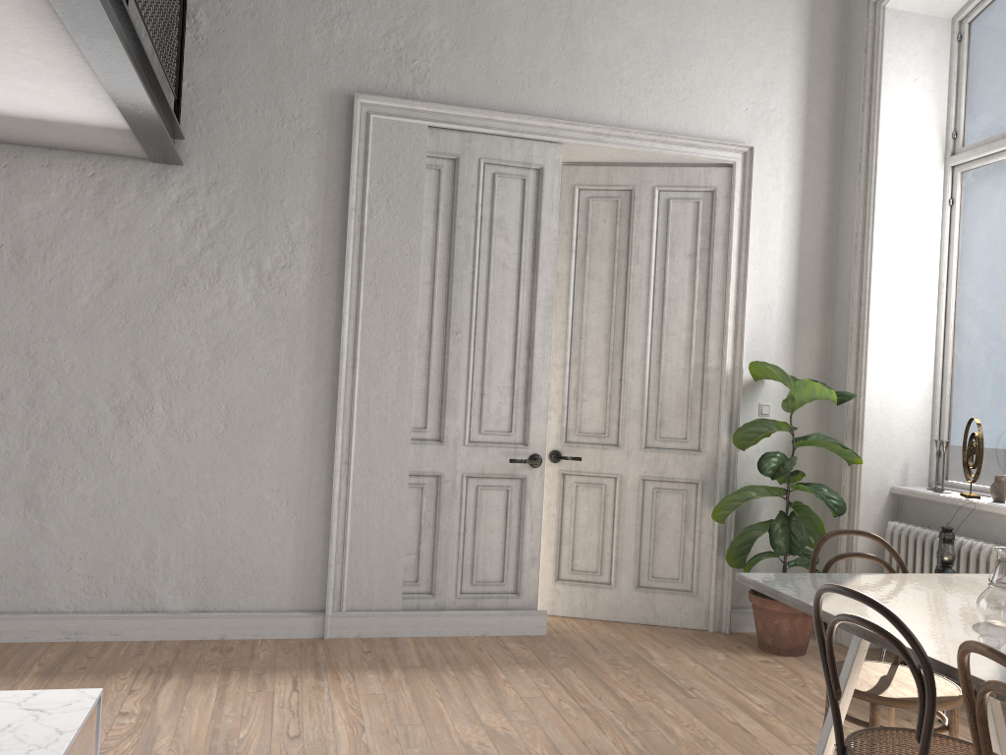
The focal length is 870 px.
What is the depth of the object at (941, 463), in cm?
484.0
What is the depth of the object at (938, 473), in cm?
496.7
